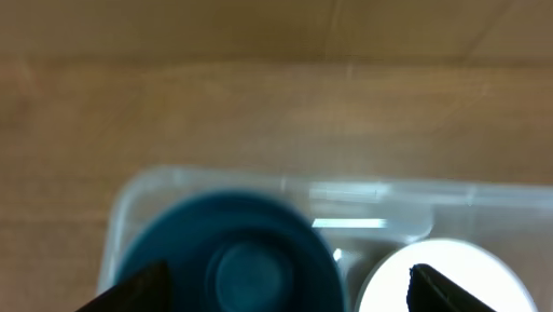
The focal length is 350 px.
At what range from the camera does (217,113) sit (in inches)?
13.73

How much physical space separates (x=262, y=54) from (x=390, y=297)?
0.25m

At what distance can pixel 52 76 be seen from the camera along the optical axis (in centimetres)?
36.5

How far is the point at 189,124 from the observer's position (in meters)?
0.35

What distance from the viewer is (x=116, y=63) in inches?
14.45

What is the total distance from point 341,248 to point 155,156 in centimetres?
19.2

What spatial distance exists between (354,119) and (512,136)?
0.520 feet

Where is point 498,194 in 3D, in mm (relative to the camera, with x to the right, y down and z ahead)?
(209, 36, 318)

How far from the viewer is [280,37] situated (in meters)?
0.33

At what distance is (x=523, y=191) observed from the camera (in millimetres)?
318

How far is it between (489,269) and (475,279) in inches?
0.48

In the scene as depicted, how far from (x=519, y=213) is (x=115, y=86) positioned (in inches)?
16.11

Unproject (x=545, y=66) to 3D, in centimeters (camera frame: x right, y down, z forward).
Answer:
(28.6, -9.5, 35.3)

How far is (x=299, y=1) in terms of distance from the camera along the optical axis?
280 mm

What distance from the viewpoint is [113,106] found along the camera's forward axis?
35.3 centimetres

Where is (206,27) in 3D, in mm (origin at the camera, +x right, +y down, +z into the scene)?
(-63, -115, 315)

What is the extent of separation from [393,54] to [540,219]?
20.9cm

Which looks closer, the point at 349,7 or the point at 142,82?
the point at 349,7

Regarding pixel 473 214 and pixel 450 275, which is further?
pixel 473 214

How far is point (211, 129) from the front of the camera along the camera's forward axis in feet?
1.13

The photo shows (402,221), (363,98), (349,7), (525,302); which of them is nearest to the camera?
(525,302)

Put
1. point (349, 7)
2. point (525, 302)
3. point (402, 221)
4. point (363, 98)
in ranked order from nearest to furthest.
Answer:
1. point (525, 302)
2. point (349, 7)
3. point (402, 221)
4. point (363, 98)

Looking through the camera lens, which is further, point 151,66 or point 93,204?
point 151,66
